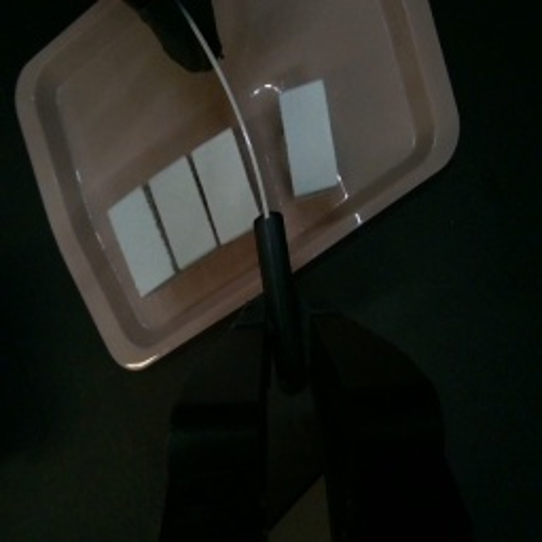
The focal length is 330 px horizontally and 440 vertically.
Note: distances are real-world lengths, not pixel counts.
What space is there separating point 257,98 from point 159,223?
73 mm

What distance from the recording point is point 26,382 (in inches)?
7.82

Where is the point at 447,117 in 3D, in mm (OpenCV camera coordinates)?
(84, -55, 156)

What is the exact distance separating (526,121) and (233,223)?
0.477 ft

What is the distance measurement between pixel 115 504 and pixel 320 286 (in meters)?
0.151

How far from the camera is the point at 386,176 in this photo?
0.167 metres

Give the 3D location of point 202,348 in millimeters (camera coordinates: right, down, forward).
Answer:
(-38, 31, 183)

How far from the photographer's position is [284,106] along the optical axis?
14.2 centimetres

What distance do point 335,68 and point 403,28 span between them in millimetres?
34

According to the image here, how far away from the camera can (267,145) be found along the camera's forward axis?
0.176 metres

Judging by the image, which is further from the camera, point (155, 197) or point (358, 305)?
point (358, 305)

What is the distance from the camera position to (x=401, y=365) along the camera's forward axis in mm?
83

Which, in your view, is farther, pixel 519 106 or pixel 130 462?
pixel 130 462

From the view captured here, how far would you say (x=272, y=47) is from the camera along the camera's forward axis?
17.6 centimetres

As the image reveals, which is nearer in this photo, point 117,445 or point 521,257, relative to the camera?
point 521,257

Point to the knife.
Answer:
(238, 117)

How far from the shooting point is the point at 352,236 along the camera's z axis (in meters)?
0.171

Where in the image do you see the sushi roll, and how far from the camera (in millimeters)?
(191,202), 146 millimeters

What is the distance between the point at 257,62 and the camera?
0.177 m
